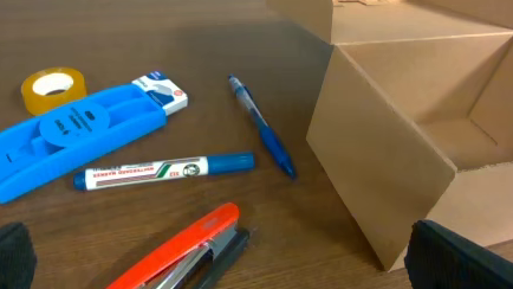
<question>If a tool sweeps the blue plastic moulding @ (63, 139) rightward in the camera image, does the blue plastic moulding @ (63, 139) get closer to the blue cap @ (233, 162)?</question>
<answer>yes</answer>
<question>If you cut the photo vertically between the blue cap @ (233, 162) and the blue plastic moulding @ (63, 139), would the blue plastic moulding @ (63, 139) be on the right-hand piece?</question>
<answer>no</answer>
